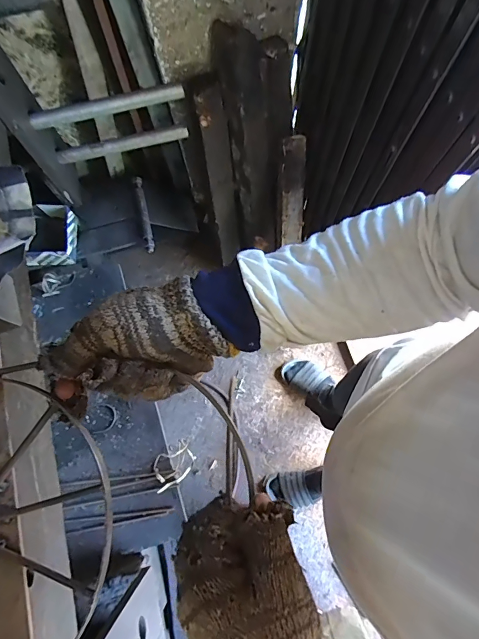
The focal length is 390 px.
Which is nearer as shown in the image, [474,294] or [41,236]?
[474,294]

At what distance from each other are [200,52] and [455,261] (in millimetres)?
802

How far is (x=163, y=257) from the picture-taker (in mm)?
1365

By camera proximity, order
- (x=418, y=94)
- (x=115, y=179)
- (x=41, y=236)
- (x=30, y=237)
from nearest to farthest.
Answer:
(x=30, y=237), (x=418, y=94), (x=41, y=236), (x=115, y=179)

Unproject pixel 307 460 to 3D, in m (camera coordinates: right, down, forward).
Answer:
(0.218, 0.455, 1.256)

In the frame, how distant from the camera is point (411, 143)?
0.583m

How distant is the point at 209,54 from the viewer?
2.732 ft

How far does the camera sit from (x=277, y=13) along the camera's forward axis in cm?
80.8

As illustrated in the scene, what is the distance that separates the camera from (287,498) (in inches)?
47.26

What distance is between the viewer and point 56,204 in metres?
0.962

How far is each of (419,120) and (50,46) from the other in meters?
0.837

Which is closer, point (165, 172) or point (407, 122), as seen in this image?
point (407, 122)

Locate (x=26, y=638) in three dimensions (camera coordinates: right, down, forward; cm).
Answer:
(-15.4, 23.0, 28.2)

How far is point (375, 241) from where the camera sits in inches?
11.59

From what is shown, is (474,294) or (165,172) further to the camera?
(165,172)

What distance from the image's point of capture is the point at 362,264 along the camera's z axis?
295mm

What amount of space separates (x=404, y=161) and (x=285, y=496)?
100.0cm

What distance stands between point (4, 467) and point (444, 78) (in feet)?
2.054

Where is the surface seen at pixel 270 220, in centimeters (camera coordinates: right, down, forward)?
(8.9, -28.9, 113.5)

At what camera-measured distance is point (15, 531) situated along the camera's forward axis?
11.93 inches

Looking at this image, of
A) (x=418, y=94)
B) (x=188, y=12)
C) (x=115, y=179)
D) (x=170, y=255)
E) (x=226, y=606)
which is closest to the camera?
(x=226, y=606)

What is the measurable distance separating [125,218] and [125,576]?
78.8cm

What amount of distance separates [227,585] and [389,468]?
0.137 meters
